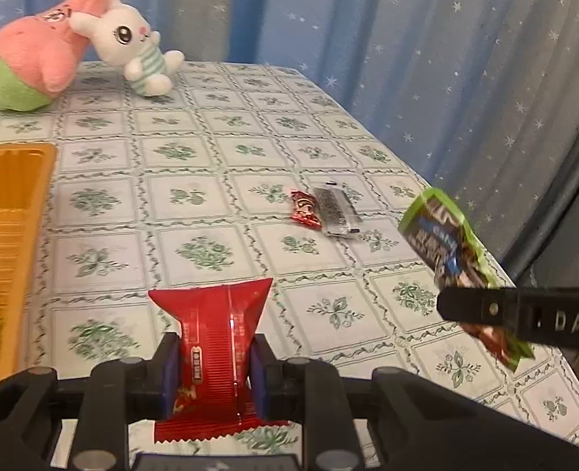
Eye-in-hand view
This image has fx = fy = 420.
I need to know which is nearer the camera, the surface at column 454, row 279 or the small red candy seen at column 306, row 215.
The surface at column 454, row 279
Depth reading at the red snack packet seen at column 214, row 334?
14.2 cm
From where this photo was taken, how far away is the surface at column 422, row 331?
38.4 cm
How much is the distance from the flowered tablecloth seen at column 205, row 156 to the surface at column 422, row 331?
32.7 cm
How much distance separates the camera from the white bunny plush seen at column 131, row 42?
53.3 cm
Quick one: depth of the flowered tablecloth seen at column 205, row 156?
50.7 cm
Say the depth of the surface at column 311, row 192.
51.8 cm
